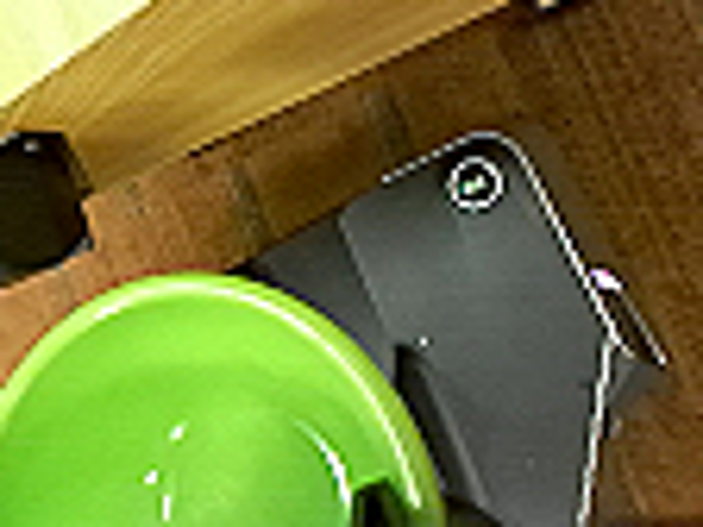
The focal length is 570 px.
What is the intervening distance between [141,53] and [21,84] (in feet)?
0.126

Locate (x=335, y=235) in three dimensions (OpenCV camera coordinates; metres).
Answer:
(-0.021, -0.037, 0.746)

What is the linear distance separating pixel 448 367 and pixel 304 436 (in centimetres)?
48.6

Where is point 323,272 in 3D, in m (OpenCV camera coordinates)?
(-0.038, 0.012, 0.756)

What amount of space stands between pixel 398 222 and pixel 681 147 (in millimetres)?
405

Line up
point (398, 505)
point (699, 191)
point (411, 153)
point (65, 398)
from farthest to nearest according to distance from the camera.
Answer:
1. point (411, 153)
2. point (699, 191)
3. point (65, 398)
4. point (398, 505)

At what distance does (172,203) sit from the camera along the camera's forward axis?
116.0 centimetres

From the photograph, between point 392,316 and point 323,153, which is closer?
point 392,316

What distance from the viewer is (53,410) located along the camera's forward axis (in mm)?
157

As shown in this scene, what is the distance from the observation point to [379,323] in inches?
28.02

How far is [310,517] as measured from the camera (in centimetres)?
16.6

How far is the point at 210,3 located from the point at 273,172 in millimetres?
888

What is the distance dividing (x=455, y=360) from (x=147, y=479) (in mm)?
497

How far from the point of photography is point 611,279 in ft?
2.021

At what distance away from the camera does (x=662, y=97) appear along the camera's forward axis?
763 millimetres

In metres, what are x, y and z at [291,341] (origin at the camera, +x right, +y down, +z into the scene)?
(-0.016, 0.020, 0.147)

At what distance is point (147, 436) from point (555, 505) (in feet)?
1.768

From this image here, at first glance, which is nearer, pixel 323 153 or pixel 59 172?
pixel 59 172

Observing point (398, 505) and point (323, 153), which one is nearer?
point (398, 505)

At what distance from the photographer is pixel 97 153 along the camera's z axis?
0.261 m

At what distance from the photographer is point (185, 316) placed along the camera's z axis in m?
0.151

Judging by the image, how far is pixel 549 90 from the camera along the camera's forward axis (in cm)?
81.6

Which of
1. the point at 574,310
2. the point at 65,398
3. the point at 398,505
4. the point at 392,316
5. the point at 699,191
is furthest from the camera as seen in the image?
the point at 699,191
